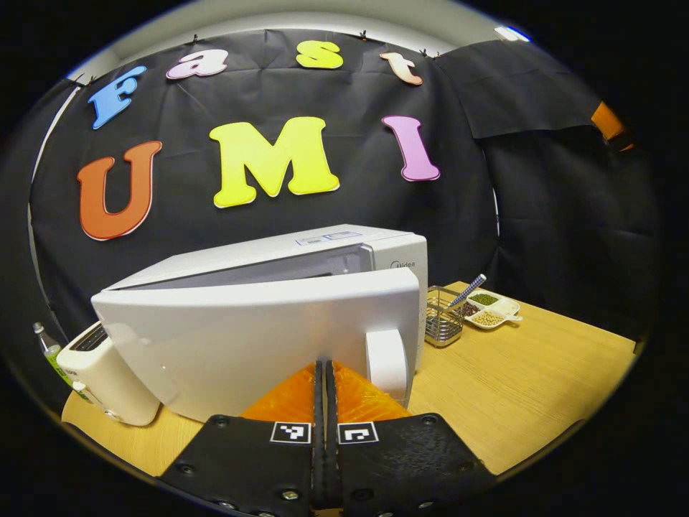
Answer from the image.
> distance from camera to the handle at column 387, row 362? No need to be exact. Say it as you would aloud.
one hundred fifteen millimetres
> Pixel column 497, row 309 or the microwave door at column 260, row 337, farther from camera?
pixel column 497, row 309
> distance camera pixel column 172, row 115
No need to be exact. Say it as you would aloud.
three hundred ninety-four millimetres
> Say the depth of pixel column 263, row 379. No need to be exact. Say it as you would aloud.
one hundred thirty-one millimetres
